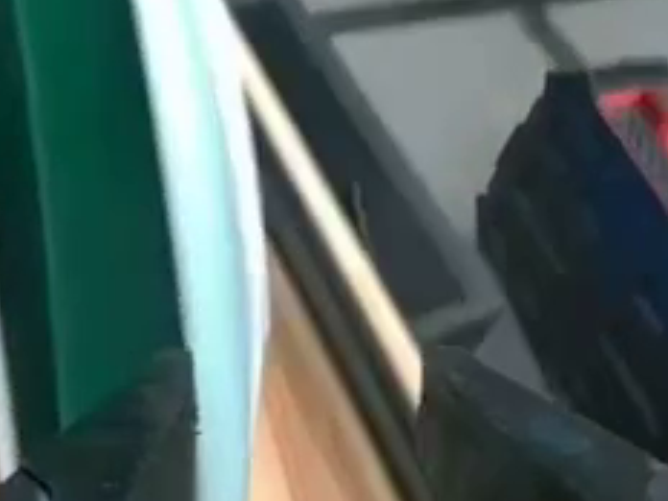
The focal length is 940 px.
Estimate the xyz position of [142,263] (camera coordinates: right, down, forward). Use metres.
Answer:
(-0.038, 0.002, 0.184)

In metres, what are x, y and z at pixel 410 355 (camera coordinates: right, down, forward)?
(0.033, 0.047, 0.428)

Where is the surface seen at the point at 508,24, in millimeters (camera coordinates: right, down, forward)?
(353, -466, 1965)

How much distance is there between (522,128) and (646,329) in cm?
34.4

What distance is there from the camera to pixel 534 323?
1.465 m

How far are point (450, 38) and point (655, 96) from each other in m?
0.660

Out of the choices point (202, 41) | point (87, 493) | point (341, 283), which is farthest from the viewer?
point (341, 283)

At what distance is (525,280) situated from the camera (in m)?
1.463

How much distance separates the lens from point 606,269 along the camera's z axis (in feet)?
4.286

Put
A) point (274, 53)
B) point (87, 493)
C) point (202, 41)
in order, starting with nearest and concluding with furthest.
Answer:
point (87, 493)
point (202, 41)
point (274, 53)

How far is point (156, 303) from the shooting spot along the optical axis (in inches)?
7.27

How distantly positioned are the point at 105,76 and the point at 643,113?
1191mm

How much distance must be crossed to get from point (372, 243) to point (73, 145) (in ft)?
2.460

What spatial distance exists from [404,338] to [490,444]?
35.0 centimetres

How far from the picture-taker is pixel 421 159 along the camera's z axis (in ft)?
5.508

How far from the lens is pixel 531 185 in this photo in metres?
1.420

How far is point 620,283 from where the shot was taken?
1289mm

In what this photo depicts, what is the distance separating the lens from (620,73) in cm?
131.5

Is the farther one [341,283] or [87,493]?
[341,283]

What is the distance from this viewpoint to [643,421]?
129.6 centimetres

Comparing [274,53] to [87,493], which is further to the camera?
[274,53]
